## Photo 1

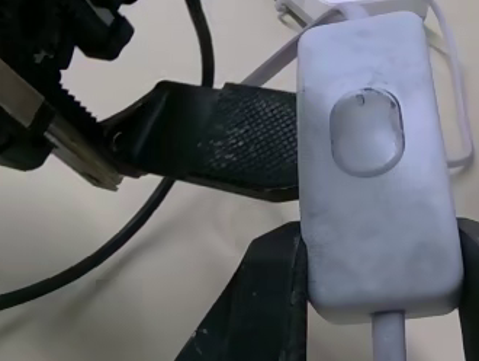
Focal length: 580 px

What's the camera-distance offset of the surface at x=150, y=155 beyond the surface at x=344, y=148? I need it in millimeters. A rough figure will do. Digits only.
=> 54
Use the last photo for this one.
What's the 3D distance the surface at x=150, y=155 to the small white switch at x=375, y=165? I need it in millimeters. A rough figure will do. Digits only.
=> 71
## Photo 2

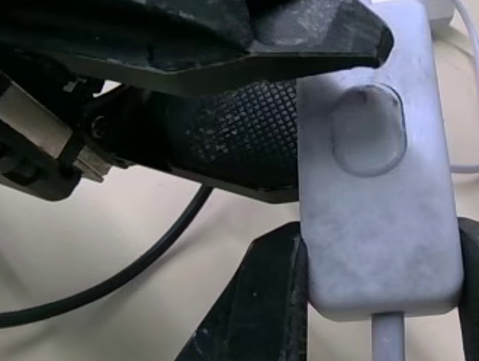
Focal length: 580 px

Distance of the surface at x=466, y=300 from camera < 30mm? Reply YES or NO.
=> NO.
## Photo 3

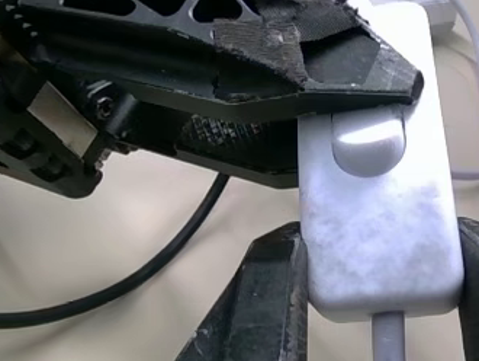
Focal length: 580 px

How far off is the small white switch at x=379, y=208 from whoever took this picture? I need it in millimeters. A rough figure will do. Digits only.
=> 90
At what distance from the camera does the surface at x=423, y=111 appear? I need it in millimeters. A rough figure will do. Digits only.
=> 94
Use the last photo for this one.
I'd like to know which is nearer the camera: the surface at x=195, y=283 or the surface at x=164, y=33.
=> surface at x=164, y=33
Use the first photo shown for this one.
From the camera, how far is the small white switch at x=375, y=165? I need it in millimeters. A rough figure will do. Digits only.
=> 92
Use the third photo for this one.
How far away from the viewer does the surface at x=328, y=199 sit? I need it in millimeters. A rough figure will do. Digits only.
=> 93
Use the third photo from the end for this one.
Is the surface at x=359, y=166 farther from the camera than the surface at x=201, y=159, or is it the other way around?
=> surface at x=201, y=159
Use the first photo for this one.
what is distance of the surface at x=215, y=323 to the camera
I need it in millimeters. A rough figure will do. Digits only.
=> 71
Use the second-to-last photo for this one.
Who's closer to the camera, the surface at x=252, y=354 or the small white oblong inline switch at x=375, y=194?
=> surface at x=252, y=354
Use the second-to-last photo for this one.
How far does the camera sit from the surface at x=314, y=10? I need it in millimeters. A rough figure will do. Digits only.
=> 90
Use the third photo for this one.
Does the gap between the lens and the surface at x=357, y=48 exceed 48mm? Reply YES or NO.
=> YES.
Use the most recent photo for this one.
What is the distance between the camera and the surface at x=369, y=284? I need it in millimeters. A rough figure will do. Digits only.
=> 86
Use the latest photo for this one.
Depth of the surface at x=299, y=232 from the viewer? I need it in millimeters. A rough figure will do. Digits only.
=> 94
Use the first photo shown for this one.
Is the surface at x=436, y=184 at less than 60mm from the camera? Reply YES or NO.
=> NO.
